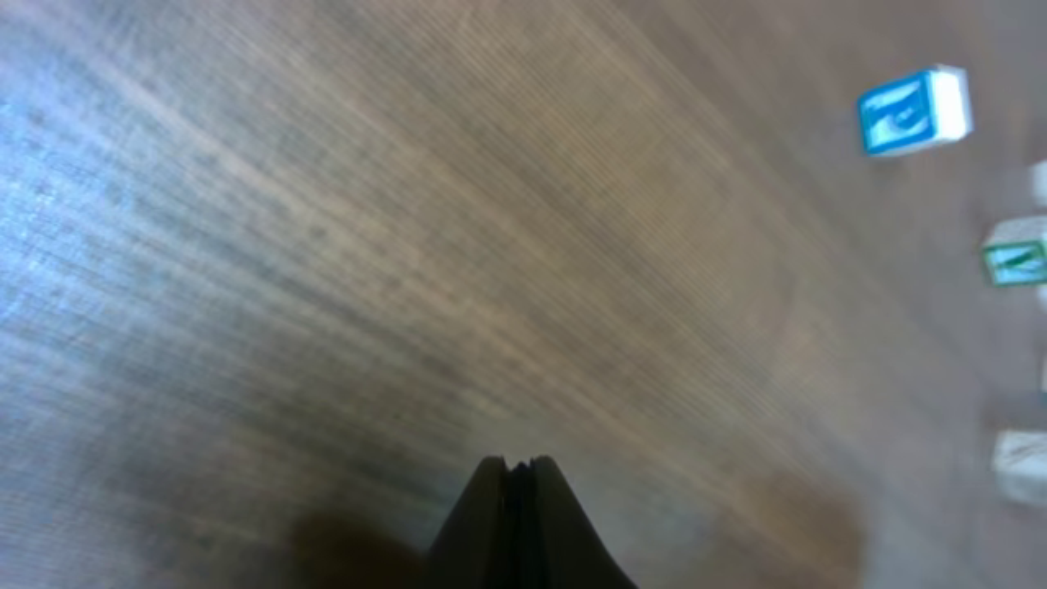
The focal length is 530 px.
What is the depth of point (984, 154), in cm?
33.5
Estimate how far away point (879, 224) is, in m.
0.250
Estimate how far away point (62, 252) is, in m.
0.089
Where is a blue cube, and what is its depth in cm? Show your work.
Location: (913, 112)
Edge pixels: (906, 77), (924, 148)
Size in pixels = √((924 - 906)² + (148 - 77)²) = 73 px
True size ≈ 3.2 cm
Distance = focal length · true size / size in pixels = 530 · 3.2 / 73 = 23.2 cm
